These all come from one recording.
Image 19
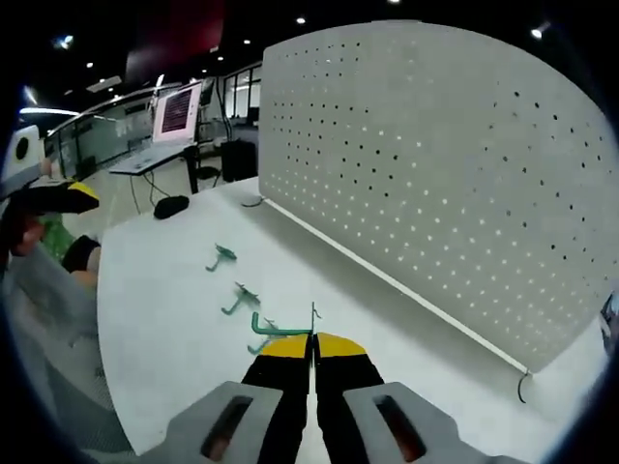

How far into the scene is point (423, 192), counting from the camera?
8.4 inches.
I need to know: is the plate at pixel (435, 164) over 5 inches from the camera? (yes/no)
Yes.
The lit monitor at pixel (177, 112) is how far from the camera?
21.1 inches.
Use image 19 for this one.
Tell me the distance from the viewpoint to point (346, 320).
9.5 inches.
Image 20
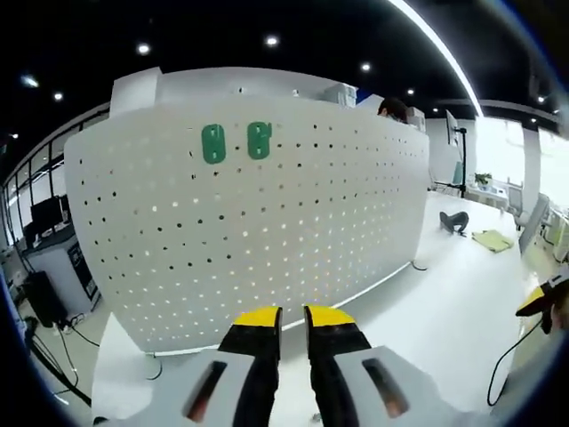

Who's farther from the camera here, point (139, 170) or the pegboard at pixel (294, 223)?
The pegboard at pixel (294, 223).
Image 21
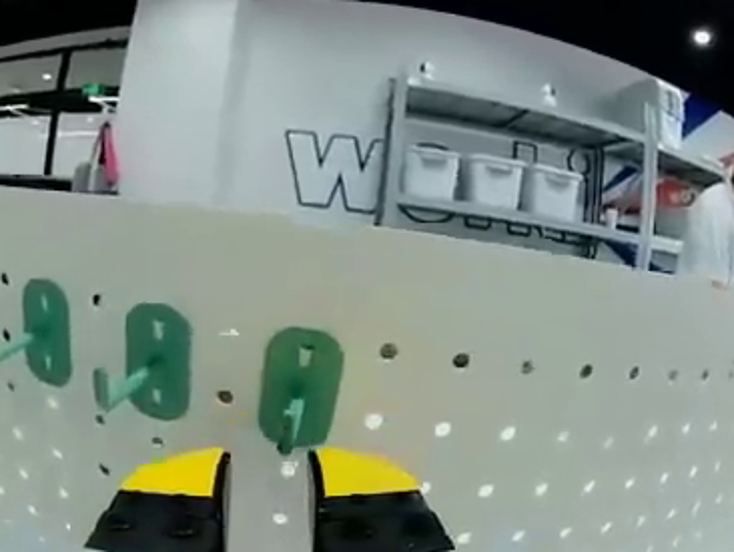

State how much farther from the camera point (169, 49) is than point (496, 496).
76.2 inches.
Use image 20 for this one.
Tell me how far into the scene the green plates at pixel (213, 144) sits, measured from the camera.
7.1 inches.
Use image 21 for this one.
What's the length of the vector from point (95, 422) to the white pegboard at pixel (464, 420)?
5.6 inches.
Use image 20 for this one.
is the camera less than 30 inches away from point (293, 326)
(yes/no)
Yes.
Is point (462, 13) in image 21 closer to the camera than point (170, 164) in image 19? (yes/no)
Yes.
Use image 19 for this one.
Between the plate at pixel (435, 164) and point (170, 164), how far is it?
182.9 inches.
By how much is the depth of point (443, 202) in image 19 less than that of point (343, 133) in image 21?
89.6 inches.
